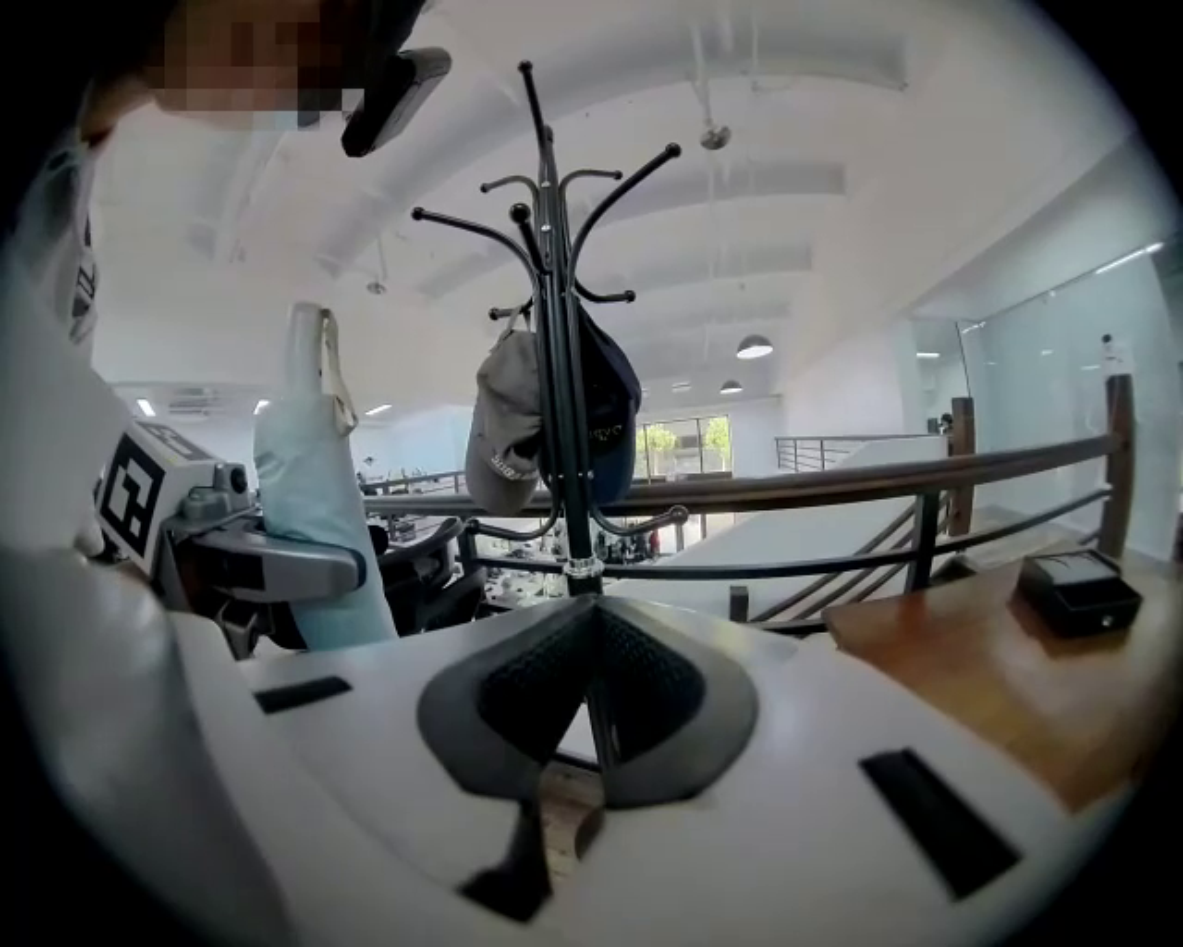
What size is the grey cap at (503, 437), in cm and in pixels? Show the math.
Actual span: about 28.1 cm
Opposite edges: (497, 513), (514, 330)
Apparent span = sqrt((514 - 497)^2 + (513 - 330)^2) = 184 px
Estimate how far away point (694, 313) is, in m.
3.894
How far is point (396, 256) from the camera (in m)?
2.243
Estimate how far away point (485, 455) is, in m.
0.393
